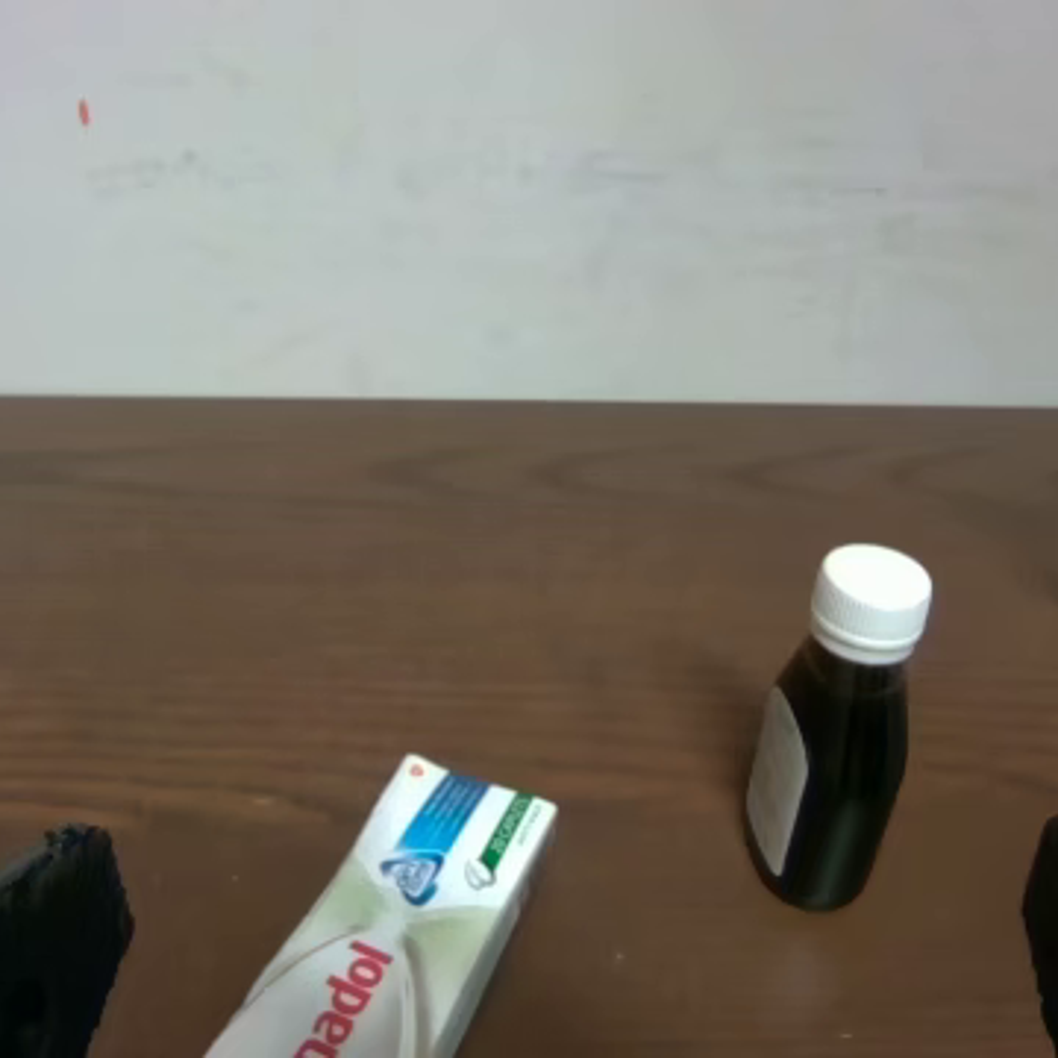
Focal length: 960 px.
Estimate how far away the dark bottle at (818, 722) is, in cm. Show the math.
Real size ≈ 4.0 cm
Endpoints: (764, 711), (905, 741)
Apparent size = √((905 - 764)² + (741 - 711)²) = 144 px
Distance = focal length × real size / apparent size = 960 × 4.0 / 144 = 26.7 cm
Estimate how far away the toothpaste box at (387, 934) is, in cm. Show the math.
Real size ≈ 4.9 cm
Endpoints: (325, 893), (479, 996)
Apparent size = √((479 - 325)² + (996 - 893)²) = 185 px
Distance = focal length × real size / apparent size = 960 × 4.9 / 185 = 25.4 cm
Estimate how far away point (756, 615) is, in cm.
43.3
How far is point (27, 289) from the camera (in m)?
0.57
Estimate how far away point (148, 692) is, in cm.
37.2
